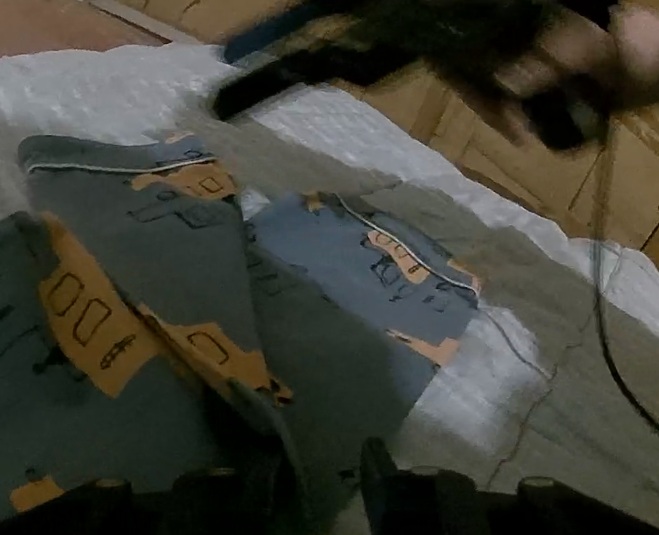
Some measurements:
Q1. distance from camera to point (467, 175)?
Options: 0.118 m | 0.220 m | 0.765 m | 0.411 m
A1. 0.765 m

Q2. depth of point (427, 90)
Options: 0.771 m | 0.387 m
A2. 0.771 m

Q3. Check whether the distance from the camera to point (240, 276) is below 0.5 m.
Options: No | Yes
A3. Yes

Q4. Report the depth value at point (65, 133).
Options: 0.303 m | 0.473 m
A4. 0.303 m

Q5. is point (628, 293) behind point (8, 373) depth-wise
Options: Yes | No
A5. Yes

